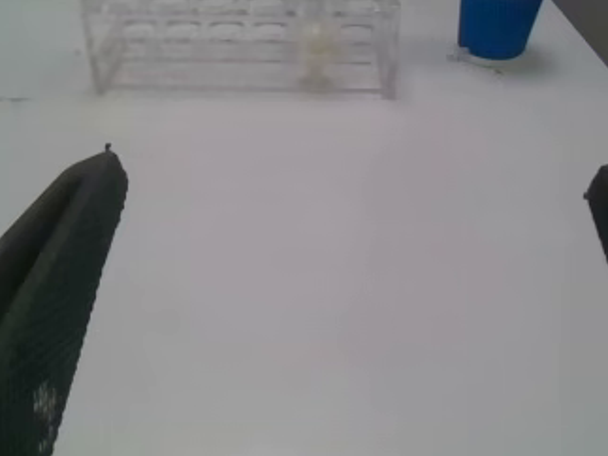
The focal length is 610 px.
[request] Need depth of pixel (322, 161) from the camera. Report lengths in centimetres. A rough figure will do. Say it as you would aloud.
[reply] Forty-two centimetres.
[request] Depth to pixel (8, 162), please. Report lengths in centimetres. A rough figure will do. Say it as you would aloud.
[reply] Forty-one centimetres.
[request] Tell me the distance between the camera and pixel (349, 415). Report lengths in centimetres. A rough figure will do. Say it as you would aloud.
[reply] Twenty-eight centimetres.
